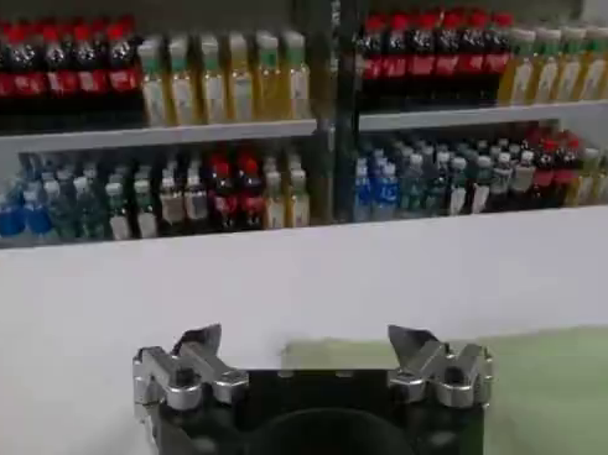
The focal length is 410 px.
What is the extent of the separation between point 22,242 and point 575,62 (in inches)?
62.54

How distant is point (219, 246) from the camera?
387 millimetres

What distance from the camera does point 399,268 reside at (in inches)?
14.11

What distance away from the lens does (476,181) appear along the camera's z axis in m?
1.253

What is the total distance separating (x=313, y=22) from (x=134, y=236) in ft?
2.452

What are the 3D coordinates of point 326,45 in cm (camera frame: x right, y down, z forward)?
(5.0, -42.3, 95.3)

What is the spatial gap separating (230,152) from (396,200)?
52.0cm

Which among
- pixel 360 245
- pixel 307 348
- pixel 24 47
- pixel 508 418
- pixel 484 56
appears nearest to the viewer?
pixel 508 418

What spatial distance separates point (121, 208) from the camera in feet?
3.580

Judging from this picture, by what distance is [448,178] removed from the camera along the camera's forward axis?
1.251 m

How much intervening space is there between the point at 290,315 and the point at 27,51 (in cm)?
98.2

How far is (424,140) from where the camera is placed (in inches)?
54.66

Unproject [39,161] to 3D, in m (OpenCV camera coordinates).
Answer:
(-0.816, -0.204, 1.210)

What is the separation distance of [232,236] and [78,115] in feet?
2.672

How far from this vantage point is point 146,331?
28.3cm

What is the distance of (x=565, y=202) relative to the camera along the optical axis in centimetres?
134.7

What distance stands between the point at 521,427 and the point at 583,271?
0.193m

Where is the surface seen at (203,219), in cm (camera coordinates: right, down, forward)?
(-28.4, -2.3, 114.3)

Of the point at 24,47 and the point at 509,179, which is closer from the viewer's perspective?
the point at 24,47

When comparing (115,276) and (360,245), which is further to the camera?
(360,245)

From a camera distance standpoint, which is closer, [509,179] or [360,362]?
[360,362]

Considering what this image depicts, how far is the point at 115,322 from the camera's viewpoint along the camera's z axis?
29.1cm

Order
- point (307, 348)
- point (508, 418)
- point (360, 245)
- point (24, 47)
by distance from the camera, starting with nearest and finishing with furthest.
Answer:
point (508, 418) < point (307, 348) < point (360, 245) < point (24, 47)
